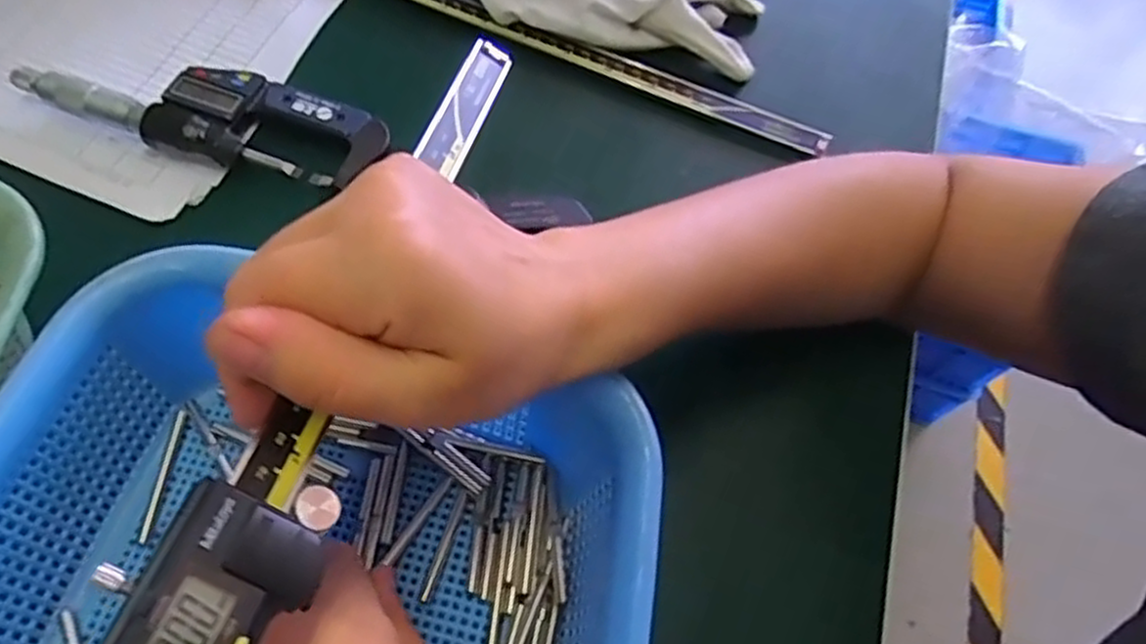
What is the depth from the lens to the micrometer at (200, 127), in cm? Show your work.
Opposite edges: (15, 68), (388, 154)
Actual size parallel to the image plane ≈ 19.4 cm
Size in the image = √((388 − 15)² + (154 − 68)²) = 383 px
Focal length ≈ 760 px
Distance from the camera = focal length × actual size / size in the image = 760 × 19.4 / 383 = 38.5 cm
